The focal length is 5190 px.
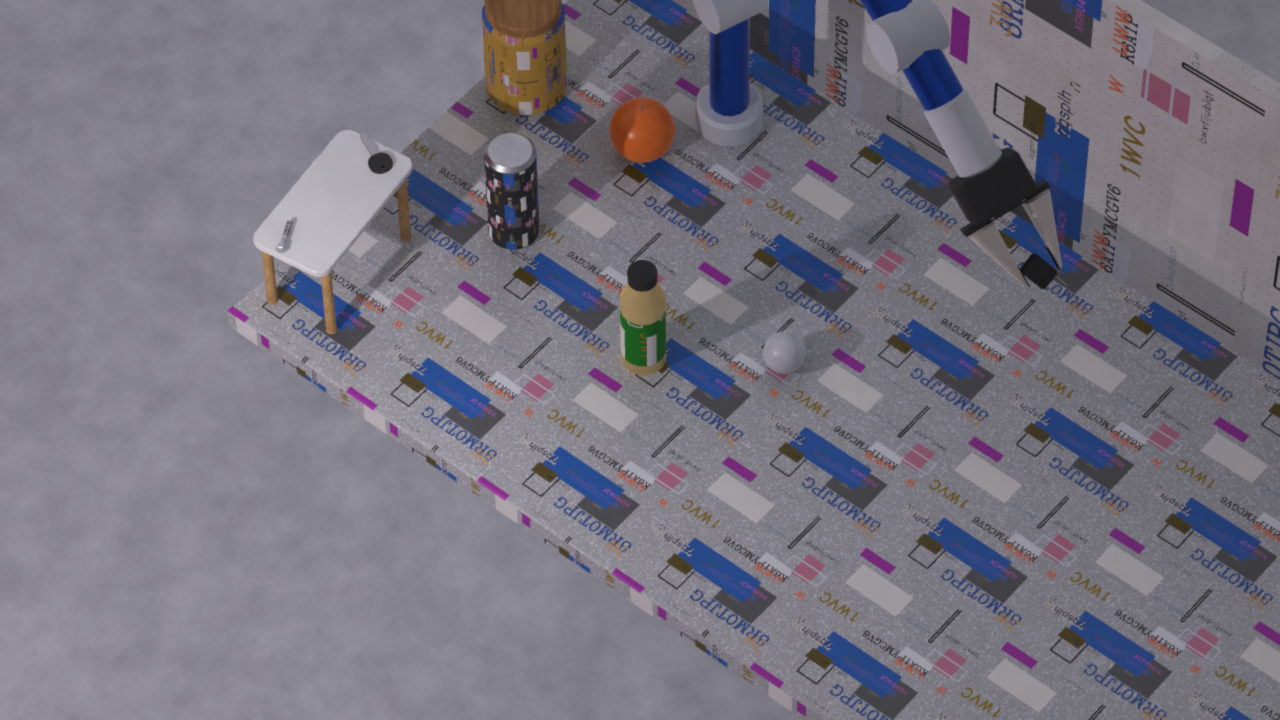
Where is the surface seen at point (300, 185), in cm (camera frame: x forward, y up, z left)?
(525.2, 17.7, 34.4)

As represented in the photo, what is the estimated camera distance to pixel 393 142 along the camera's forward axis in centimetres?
636.6

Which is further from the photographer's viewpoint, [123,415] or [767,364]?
[123,415]

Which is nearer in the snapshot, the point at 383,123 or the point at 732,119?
the point at 732,119

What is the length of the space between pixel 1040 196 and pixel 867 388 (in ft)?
1.426

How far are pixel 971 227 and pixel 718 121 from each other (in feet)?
1.924

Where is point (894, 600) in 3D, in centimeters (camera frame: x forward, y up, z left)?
(508.0, -23.5, -24.9)

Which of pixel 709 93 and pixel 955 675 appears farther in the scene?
pixel 709 93

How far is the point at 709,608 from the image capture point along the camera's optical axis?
5076 mm

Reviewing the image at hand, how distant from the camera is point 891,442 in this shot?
519.4 centimetres

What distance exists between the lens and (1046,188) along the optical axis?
4877mm

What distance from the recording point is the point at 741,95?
17.658 feet

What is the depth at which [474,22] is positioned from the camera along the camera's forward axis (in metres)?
6.480

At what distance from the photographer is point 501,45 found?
5364 mm

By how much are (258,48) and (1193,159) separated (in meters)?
1.611

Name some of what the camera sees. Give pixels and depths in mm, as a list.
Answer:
- plug (1039, 272): 4888 mm
- can (512, 191): 5262 mm

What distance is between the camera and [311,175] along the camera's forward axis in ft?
17.257

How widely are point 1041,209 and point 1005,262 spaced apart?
0.061 meters
